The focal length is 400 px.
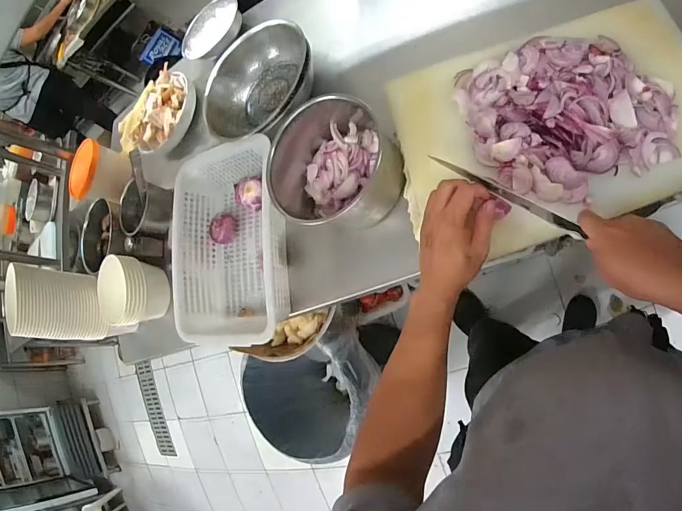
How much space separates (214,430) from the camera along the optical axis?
2.063m

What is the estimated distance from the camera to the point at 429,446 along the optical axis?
399 mm

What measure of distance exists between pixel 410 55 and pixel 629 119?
1.260 ft

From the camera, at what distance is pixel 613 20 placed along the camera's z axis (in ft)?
1.355

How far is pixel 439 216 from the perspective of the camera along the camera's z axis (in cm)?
44.8

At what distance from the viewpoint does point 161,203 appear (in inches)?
33.21

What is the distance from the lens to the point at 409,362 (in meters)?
0.421

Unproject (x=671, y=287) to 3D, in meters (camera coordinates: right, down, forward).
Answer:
(0.280, 0.034, 0.261)

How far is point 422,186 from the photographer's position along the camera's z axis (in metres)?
0.541

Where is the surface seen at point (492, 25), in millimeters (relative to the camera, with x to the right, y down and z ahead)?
(227, -382, 550)

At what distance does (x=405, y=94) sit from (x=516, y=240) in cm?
27.1

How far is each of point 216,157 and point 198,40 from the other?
39.6 centimetres

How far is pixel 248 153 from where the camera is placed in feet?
2.209

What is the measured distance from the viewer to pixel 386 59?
25.40 inches

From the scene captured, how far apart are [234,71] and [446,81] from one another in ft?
1.379

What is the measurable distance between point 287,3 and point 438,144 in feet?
1.933

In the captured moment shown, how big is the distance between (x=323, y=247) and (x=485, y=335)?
428 mm

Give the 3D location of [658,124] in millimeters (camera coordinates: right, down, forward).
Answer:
(386, -166, 367)
